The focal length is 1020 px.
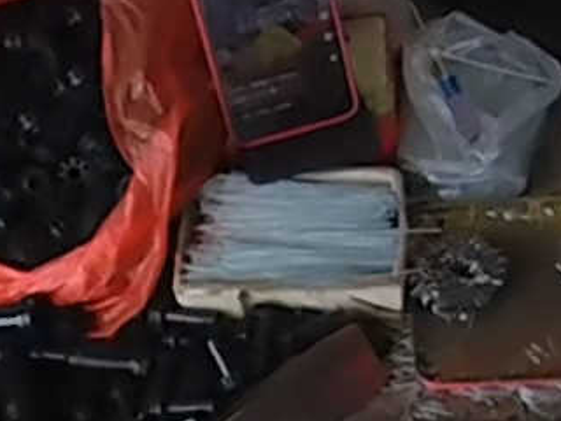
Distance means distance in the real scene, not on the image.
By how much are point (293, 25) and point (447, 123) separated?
0.117 meters

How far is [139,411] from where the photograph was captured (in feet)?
1.810

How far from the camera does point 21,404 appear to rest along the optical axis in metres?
0.538

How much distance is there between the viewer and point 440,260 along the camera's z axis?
575 millimetres

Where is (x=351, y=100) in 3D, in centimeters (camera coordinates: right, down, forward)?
(4.1, -6.3, 59.1)

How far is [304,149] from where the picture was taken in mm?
599

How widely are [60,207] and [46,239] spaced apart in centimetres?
2.0

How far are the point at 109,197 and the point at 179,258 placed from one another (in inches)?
2.11

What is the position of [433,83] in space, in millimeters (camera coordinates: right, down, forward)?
(95, -79, 633)

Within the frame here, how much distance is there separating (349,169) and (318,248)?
56 millimetres

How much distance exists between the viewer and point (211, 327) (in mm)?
561

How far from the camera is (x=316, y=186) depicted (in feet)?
1.952

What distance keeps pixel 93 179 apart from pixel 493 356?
0.801 feet

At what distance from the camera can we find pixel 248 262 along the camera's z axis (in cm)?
57.0

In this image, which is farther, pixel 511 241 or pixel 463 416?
pixel 511 241

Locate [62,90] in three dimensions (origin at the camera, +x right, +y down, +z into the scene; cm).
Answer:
(-13.2, -7.3, 61.3)

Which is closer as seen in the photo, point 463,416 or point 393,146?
point 463,416

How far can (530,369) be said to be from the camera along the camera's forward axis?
21.20 inches

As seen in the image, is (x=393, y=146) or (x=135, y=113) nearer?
(x=135, y=113)

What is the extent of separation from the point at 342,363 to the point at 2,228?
205 millimetres

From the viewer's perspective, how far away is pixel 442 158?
60.0 cm
